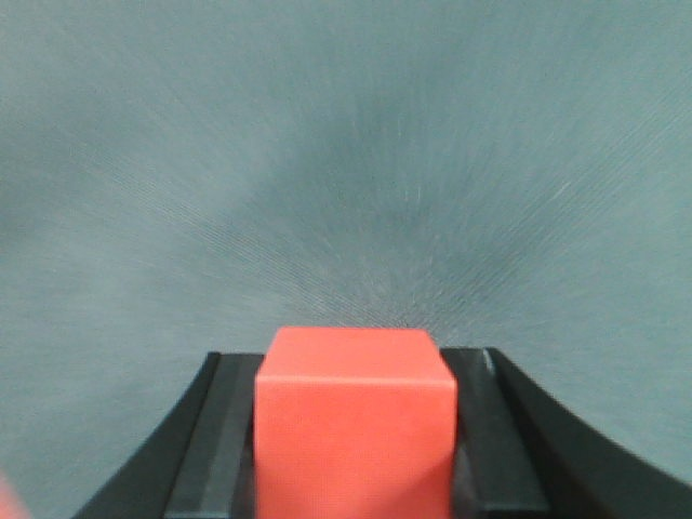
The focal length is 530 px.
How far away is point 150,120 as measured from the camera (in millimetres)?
262

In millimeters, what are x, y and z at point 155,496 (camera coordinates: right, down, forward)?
(-25, 34, 72)

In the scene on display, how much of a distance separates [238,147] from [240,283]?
66 millimetres

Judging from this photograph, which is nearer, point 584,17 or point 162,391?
point 162,391

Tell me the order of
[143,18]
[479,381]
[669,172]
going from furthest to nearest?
[143,18] > [669,172] > [479,381]

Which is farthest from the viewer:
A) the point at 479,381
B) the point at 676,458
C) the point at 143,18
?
the point at 143,18

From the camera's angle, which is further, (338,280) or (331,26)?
(331,26)

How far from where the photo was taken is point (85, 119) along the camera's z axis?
26.2 cm

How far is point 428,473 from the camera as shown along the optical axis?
91 mm

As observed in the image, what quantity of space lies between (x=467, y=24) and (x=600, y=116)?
79mm

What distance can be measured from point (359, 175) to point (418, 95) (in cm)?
5.0

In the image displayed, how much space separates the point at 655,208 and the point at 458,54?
4.64 inches

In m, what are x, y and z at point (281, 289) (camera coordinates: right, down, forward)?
(-0.029, 0.021, 0.243)

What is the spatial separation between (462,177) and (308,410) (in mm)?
184

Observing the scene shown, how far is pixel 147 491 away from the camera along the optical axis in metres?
0.07

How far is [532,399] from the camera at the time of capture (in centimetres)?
9.0

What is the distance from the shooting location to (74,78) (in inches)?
10.52

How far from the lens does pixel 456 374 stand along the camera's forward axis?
0.10 meters

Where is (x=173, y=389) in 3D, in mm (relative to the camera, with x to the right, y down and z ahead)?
(-75, 64, 235)

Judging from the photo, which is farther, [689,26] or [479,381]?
[689,26]

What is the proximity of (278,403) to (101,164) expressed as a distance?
20.8 centimetres

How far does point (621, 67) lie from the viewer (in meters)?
0.27

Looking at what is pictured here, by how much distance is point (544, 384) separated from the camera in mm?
233
